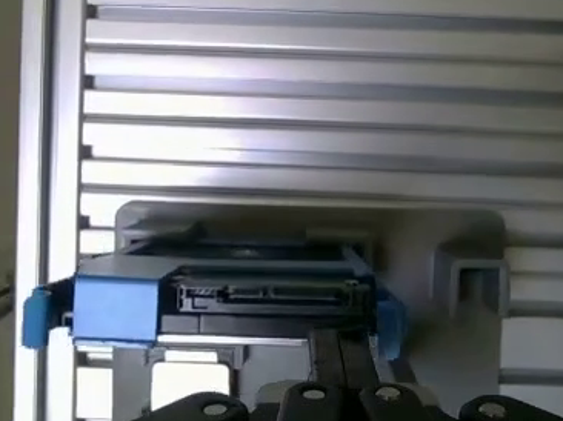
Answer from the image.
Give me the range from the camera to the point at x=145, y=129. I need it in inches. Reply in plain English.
I'd say 13.5 in.

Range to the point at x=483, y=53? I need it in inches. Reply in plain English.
Approximately 13.1 in.

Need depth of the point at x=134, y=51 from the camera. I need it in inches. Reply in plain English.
Approximately 13.3 in.

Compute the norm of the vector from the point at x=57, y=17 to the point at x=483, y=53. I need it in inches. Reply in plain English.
About 9.6 in.

